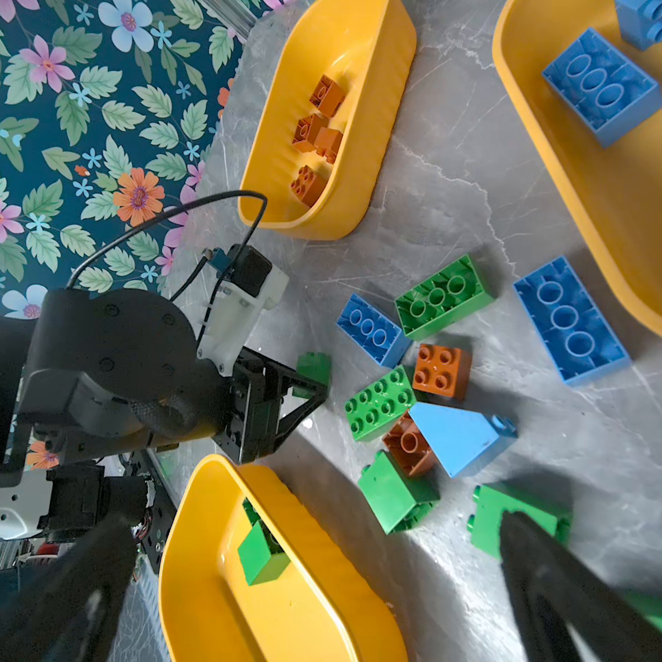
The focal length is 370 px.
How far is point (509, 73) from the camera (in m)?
0.220
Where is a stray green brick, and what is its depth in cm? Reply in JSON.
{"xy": [451, 295], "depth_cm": 26.5}
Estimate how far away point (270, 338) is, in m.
0.434
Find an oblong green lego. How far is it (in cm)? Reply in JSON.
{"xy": [385, 398], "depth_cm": 28.2}
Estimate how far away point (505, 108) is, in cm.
28.8
